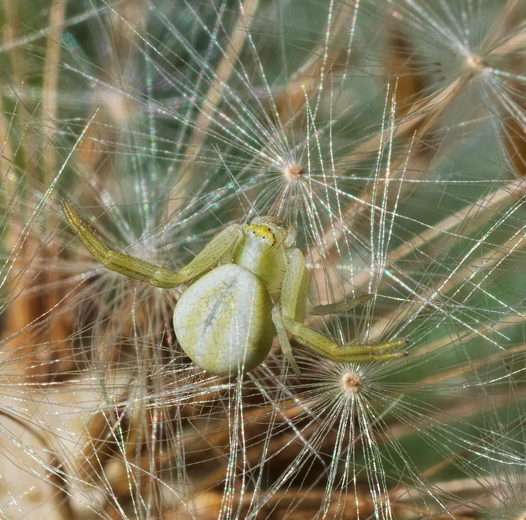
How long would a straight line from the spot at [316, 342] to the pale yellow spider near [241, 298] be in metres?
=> 0.005 m
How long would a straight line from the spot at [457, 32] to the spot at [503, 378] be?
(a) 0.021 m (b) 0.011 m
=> (a) 0.021 m
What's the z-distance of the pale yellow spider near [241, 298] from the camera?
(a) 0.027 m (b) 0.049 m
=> (b) 0.049 m
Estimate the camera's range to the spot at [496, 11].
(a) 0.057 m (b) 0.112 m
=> (a) 0.057 m
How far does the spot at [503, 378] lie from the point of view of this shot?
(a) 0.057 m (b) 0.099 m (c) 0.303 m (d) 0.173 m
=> (a) 0.057 m
